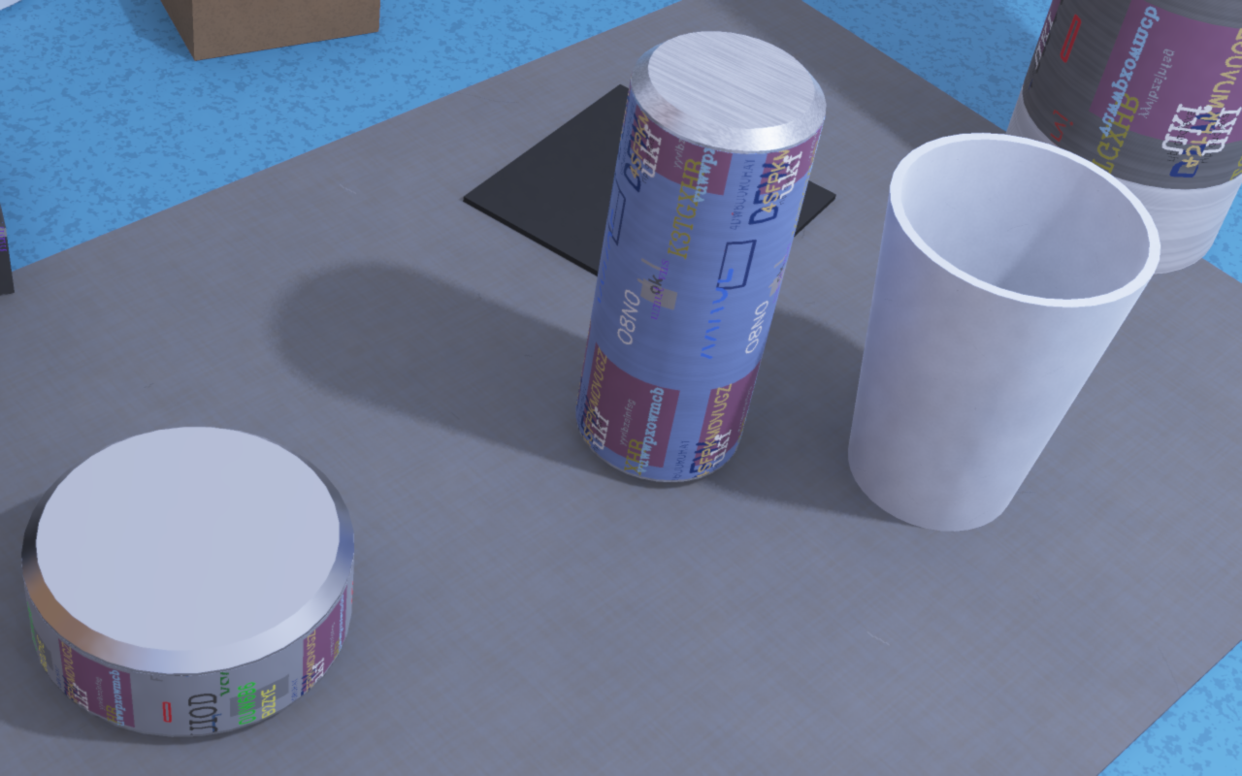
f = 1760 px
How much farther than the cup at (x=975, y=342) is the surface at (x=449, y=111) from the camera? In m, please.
0.187

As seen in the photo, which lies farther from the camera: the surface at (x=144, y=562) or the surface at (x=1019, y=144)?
surface at (x=1019, y=144)

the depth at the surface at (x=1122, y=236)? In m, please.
0.510

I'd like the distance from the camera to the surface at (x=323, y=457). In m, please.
0.534

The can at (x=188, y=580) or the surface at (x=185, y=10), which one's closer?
can at (x=188, y=580)

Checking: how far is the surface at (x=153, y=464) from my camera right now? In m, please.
0.476

